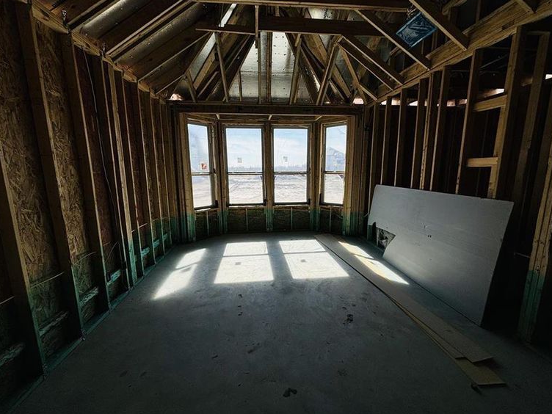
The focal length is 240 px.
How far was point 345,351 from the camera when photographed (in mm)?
2347

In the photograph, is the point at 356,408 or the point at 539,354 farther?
the point at 539,354

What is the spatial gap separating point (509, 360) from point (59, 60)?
532 cm

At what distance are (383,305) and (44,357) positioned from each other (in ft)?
11.9

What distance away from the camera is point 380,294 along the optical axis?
3391 mm

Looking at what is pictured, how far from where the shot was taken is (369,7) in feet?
10.3

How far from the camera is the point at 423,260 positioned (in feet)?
11.8

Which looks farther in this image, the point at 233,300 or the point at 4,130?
the point at 233,300

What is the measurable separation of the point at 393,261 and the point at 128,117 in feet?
17.0

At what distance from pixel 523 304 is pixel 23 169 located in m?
4.97

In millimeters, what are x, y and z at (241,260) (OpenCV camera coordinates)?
(-680, 1061, 4710)

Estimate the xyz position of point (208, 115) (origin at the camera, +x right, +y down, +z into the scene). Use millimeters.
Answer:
(-1691, -2308, 6096)

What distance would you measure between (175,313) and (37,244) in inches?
61.7

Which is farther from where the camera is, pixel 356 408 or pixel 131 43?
pixel 131 43

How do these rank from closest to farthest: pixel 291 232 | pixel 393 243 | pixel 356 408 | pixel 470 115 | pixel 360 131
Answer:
1. pixel 356 408
2. pixel 470 115
3. pixel 393 243
4. pixel 360 131
5. pixel 291 232

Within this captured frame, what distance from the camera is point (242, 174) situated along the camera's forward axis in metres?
6.58

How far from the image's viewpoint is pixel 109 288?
328 cm

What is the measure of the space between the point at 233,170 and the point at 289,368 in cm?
518

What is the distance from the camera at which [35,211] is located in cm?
222

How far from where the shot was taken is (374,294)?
3396mm

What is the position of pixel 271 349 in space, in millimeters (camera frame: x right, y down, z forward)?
(-38, 1424, 2382)

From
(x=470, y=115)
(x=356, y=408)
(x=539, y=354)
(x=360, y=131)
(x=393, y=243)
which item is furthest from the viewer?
(x=360, y=131)

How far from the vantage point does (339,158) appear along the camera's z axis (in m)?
6.28
